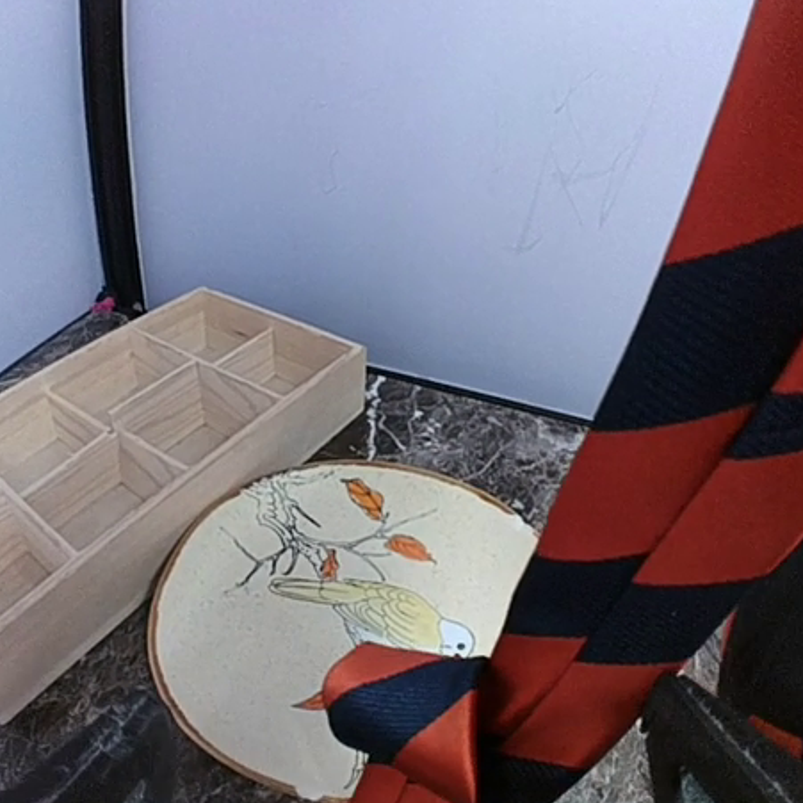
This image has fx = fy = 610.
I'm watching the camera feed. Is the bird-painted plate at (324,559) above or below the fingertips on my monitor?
above

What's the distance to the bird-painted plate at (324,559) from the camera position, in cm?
31.1 centimeters

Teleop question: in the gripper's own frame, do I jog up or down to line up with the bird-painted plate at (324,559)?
down

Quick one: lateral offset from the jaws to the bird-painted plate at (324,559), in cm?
left: 4.2 centimeters

